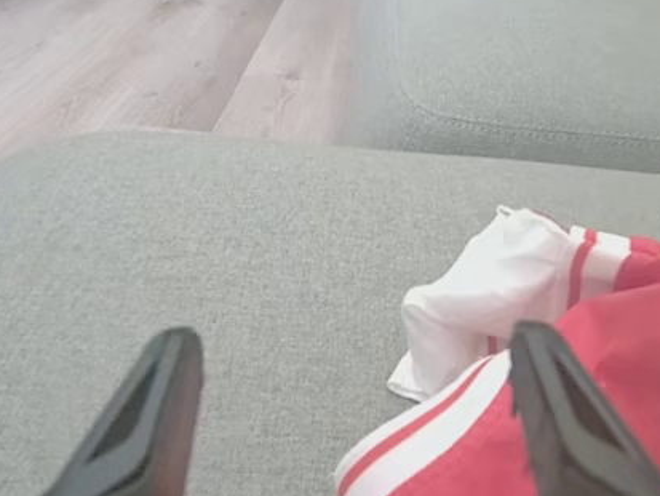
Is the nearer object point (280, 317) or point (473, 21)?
point (280, 317)

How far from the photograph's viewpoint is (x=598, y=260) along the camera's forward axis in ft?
0.79

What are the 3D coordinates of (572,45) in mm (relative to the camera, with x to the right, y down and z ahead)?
(218, -183, 697)

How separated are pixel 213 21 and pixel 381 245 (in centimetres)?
157.7

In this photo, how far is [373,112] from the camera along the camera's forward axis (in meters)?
0.70

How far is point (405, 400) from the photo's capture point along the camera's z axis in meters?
0.28

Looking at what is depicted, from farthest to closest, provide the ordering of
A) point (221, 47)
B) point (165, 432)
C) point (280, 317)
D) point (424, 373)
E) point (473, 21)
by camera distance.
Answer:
point (221, 47), point (473, 21), point (280, 317), point (424, 373), point (165, 432)

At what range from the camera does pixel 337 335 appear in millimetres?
305

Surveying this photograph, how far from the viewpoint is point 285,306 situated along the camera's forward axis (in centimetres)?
31.9

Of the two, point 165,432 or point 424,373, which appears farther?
point 424,373

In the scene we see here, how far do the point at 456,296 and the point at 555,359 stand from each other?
166 mm

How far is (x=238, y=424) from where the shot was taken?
10.37 inches

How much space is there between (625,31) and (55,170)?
549mm

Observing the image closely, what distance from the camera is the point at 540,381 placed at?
0.291 feet

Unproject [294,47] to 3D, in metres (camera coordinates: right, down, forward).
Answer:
(-0.081, -0.440, 1.708)

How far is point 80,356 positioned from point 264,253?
0.311 feet

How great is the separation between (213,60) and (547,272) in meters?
1.45

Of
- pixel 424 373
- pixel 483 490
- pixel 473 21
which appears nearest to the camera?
pixel 483 490

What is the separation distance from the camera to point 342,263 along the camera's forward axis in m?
0.35

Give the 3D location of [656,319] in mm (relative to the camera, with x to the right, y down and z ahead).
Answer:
(75, 17, 181)

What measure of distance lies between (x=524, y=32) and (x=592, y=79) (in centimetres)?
10.0

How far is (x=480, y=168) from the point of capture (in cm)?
44.5
